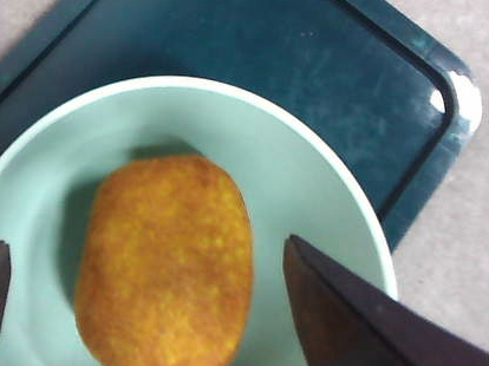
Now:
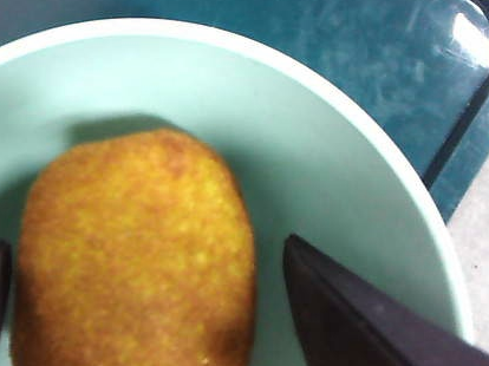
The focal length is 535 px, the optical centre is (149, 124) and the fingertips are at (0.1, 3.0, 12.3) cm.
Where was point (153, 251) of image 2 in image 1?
[187, 233]
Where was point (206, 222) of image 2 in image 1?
[223, 218]
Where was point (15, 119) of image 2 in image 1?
[89, 141]
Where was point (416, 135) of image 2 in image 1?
[377, 175]
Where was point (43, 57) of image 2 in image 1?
[115, 100]
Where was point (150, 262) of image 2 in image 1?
[185, 241]
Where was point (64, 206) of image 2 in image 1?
[127, 198]
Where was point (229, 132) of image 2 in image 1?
[238, 157]
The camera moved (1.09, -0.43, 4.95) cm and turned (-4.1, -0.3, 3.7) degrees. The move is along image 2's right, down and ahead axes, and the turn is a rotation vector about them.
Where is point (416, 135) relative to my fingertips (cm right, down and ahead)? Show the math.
Match in image 1: (377, 175)
Lens distortion: small
Without the rotation = (377, 175) rotated by (4.1, 0.3, -3.7) degrees = (381, 122)
Parallax in x = 381 - 416 = -35 px
Pixels from centre = 381 - 149 = 232 px
Depth = (focal length × move right - pixels from centre × move ahead) / parallax = (535 × 1.09 - 232 × 4.95) / (-35) = (583.15 - 1148.4) / (-35) = -565.25 / (-35) = 16.1 cm
Right of the camera = (x - centre x) × depth / focal length = (416 - 149) × 16.1 / 535 = 8.0 cm
Down from the camera = (y - centre y) × depth / focal length = (135 - 124) × 16.1 / 535 = 0.3 cm
Offset = (right, down, depth) - fingertips = (8.0, 0.3, 16.1) - (0.1, 3.0, 12.3) = (7.9, -2.7, 3.8) cm
Between the fingers? no
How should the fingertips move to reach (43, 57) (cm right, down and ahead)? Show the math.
Match in image 1: (115, 100)
Lens distortion: small
Without the rotation = (115, 100) rotated by (4.1, 0.3, -3.7) degrees = (115, 64)
Parallax in x = 115 - 43 = 72 px
Pixels from centre = 115 - 149 = -34 px
Depth = (focal length × move right - pixels from centre × move ahead) / parallax = (535 × 1.09 - (-34) × 4.95) / 72 = (583.15 - (-168.3)) / 72 = 751.45 / 72 = 10.4 cm
Right of the camera = (x - centre x) × depth / focal length = (43 - 149) × 10.4 / 535 = -2.1 cm
Down from the camera = (y - centre y) × depth / focal length = (57 - 124) × 10.4 / 535 = -1.3 cm
Offset = (right, down, depth) - fingertips = (-2.1, -1.3, 10.4) - (0.1, 3.0, 12.3) = (-2.2, -4.3, -1.9) cm
Between the fingers? no
